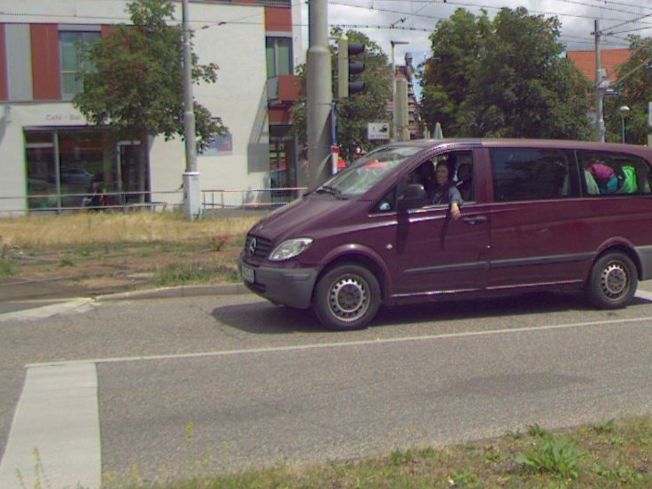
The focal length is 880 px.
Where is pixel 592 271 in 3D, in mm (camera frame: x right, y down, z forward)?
(2986, 303, 9571)

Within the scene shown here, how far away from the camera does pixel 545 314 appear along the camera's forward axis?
9141mm

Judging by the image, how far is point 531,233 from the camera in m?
9.21

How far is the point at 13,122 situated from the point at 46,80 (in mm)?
1991

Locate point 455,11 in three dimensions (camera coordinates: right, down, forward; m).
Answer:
(10.21, -17.64, 67.53)

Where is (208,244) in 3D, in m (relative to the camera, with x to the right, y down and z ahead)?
(-2.14, -0.03, 16.85)

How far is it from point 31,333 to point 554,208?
5381mm

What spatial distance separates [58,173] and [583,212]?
30.4 meters

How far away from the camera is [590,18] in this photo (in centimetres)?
3309

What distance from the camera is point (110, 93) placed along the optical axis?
31029 millimetres

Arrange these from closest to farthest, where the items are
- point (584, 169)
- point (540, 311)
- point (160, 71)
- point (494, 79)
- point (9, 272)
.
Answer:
1. point (540, 311)
2. point (584, 169)
3. point (9, 272)
4. point (160, 71)
5. point (494, 79)

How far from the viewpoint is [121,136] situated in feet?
122

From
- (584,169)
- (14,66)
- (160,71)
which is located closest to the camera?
(584,169)

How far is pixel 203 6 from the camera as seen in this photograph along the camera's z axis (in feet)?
123

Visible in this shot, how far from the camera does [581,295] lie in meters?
10.3

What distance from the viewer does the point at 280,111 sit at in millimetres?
39494

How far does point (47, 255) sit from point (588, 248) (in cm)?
1012

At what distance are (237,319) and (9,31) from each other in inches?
1180

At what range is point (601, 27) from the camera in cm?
3318

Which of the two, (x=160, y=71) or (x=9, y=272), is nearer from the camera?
(x=9, y=272)

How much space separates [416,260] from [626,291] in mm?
2671

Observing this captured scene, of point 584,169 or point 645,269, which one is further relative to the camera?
point 584,169
